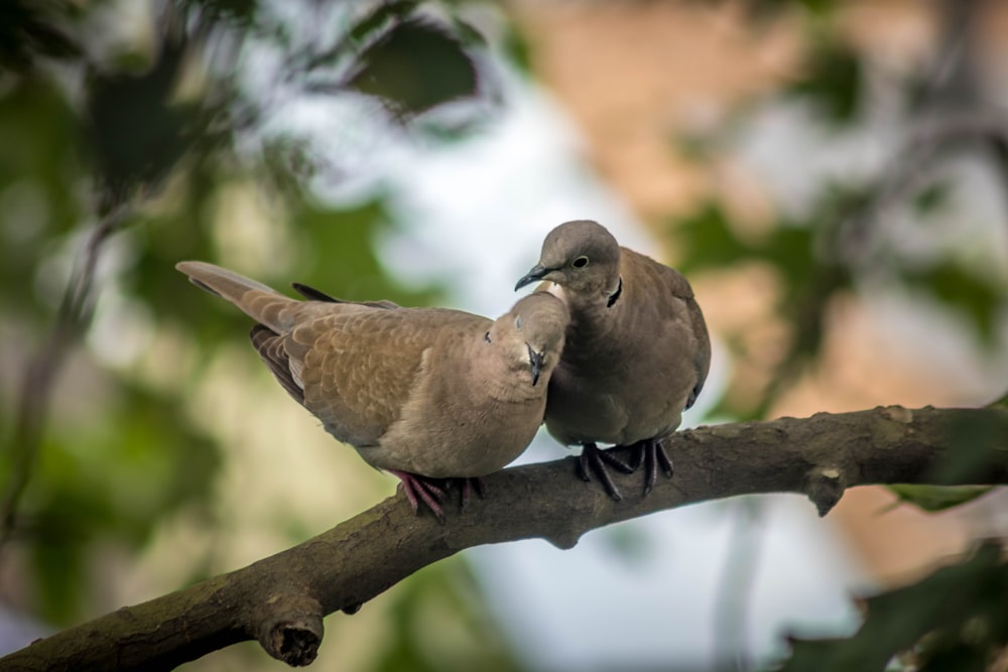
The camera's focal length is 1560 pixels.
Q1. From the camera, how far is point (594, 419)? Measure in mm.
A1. 1185 millimeters

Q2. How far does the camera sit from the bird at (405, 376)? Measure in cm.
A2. 111 centimeters

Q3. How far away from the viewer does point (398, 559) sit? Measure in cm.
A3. 108 centimeters

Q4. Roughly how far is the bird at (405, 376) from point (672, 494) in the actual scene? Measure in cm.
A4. 23 centimeters

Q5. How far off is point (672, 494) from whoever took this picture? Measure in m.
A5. 1.18 meters

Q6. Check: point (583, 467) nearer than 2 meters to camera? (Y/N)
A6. Y

